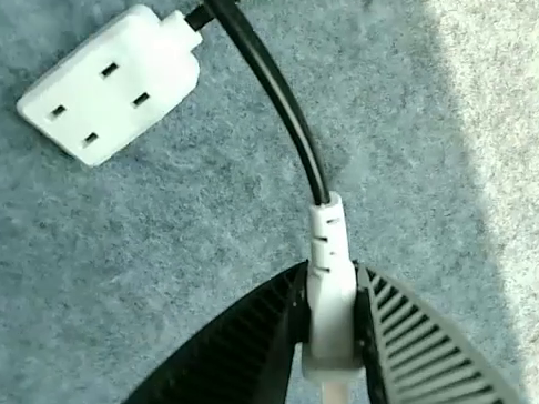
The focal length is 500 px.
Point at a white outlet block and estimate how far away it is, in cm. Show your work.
Location: (109, 81)
Edge pixels: (51, 138), (190, 25)
Size in the image = √((190 − 51)² + (138 − 25)²) = 179 px
True size ≈ 5.6 cm
Distance from the camera = focal length × true size / size in the image = 500 × 5.6 / 179 = 15.6 cm
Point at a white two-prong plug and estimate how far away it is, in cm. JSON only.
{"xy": [328, 296], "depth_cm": 11.8}
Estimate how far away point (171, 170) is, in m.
0.191
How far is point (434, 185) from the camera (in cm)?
22.1
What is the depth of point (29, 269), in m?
0.195
